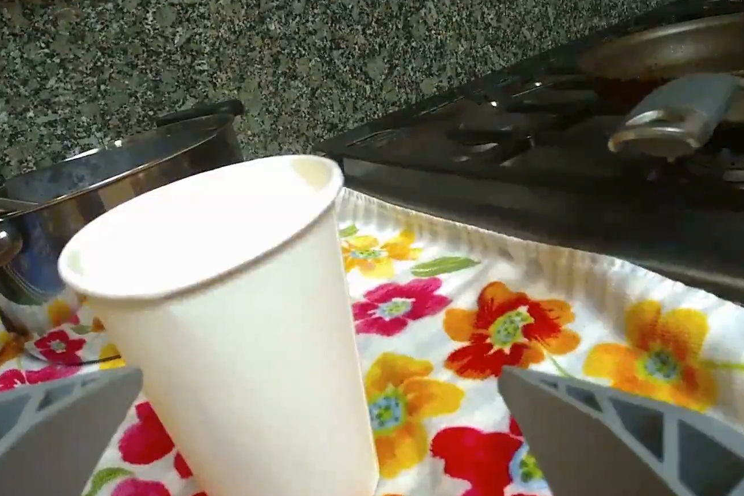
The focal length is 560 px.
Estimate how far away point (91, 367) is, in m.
0.32
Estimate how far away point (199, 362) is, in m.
0.13
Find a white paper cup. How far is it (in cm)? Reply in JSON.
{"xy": [214, 276], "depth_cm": 12.1}
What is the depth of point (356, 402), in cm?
16.6
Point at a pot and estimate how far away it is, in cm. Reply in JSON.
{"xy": [5, 248], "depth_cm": 28.3}
